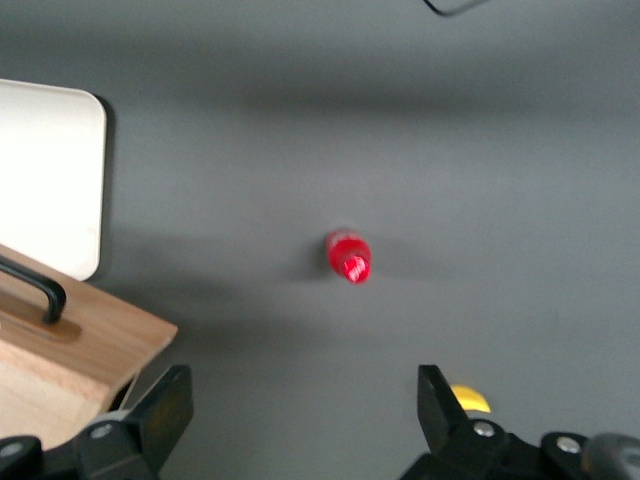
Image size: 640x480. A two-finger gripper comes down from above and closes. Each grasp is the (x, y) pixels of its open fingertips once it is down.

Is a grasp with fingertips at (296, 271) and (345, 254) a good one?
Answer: No

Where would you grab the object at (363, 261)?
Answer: [[324, 247], [382, 272]]

